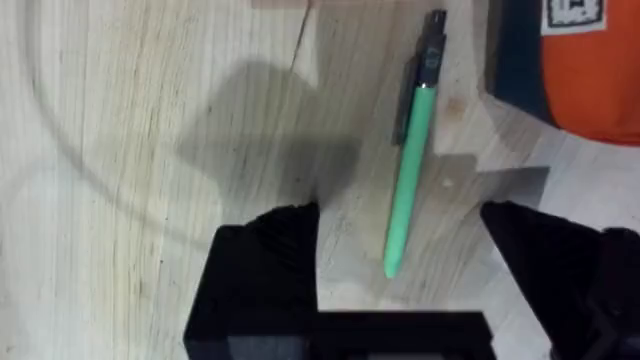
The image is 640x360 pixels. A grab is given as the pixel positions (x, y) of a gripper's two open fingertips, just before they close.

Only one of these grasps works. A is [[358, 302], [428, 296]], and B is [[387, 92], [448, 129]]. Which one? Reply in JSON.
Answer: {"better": "B", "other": "misses"}

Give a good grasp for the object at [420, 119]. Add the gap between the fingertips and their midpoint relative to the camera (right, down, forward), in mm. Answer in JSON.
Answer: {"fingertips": [[379, 162], [434, 175]], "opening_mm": 32, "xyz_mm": [49, -8, 196]}

